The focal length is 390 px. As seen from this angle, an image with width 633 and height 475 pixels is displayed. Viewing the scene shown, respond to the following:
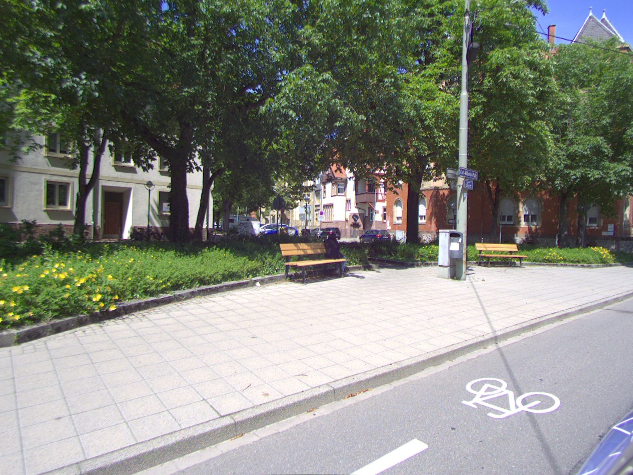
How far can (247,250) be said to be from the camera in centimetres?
1039

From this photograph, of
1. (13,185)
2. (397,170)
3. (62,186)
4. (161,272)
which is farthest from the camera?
(62,186)

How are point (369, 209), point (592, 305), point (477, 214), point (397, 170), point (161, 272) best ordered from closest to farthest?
1. point (161, 272)
2. point (592, 305)
3. point (397, 170)
4. point (477, 214)
5. point (369, 209)

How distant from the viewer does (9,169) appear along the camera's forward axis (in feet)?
68.7

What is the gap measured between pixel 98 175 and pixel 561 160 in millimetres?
25962

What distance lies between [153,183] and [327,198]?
39.4m

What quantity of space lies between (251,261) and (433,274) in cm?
569

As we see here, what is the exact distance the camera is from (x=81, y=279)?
494 centimetres

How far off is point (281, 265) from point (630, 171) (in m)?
20.7

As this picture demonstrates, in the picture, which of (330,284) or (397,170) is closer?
(330,284)

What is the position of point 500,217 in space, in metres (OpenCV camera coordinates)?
(16.68, -1.76, 35.90)

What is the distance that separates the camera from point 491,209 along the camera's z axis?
36.0 meters

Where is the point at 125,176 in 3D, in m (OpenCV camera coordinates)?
(-12.63, -3.87, 25.73)

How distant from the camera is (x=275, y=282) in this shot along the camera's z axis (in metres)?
8.56

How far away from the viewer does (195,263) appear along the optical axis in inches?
302

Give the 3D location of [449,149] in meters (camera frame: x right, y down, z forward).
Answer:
(5.42, -3.47, 16.10)

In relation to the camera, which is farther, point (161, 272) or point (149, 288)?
point (161, 272)

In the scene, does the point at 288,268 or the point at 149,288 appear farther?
the point at 288,268

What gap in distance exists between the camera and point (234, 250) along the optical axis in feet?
30.4

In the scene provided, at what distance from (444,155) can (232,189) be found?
1716 cm

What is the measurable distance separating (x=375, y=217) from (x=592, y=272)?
33.2m

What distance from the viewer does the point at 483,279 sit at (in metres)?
11.0

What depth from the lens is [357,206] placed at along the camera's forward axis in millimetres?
58075
